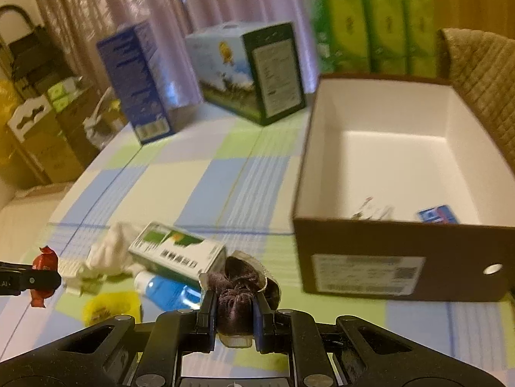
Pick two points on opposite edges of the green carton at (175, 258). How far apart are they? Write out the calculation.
True size ≈ 6.2 cm
Edge pixels: (169, 278), (184, 231)
Size in pixels = sqrt((184 - 169)^2 + (278 - 231)^2) = 49 px
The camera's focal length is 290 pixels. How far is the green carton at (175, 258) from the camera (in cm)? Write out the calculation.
Distance from the camera = focal length * true size / size in pixels = 290 * 6.2 / 49 = 36.7 cm
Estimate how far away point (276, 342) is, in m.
0.090
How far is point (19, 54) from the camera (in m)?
1.188
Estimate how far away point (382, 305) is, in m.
0.265
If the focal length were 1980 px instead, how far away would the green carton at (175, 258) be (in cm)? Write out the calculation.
Distance from the camera = focal length * true size / size in pixels = 1980 * 6.2 / 49 = 250.5 cm
